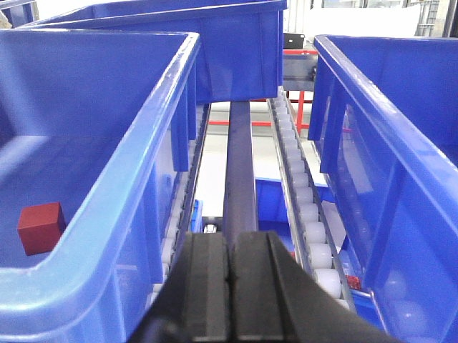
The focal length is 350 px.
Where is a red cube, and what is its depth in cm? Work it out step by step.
Pixel: (41, 225)
Opposite edges: (37, 205), (46, 252)
Size in the image = √((46 - 37)² + (252 - 205)²) = 48 px
True size ≈ 4.9 cm
Depth = focal length · true size / size in the image = 350 · 4.9 / 48 = 35.7 cm
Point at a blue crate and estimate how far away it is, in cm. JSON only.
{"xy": [239, 60], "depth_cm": 62.9}
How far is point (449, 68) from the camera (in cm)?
52.0
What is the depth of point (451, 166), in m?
0.195
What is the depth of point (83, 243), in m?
0.140
